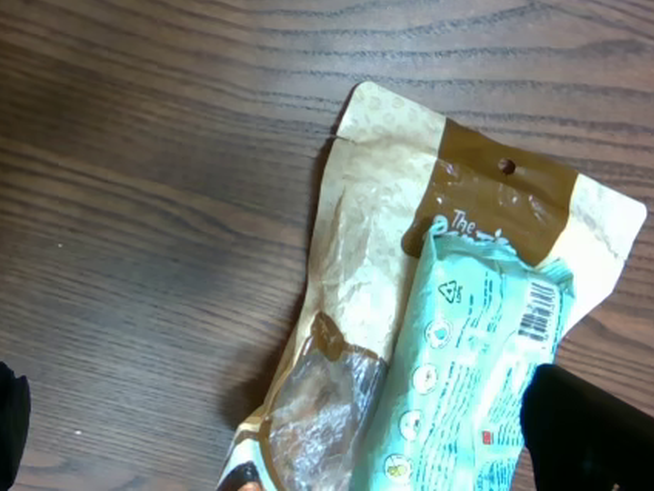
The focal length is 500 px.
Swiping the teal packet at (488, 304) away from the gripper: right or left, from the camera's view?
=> right
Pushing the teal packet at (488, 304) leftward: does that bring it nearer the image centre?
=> yes
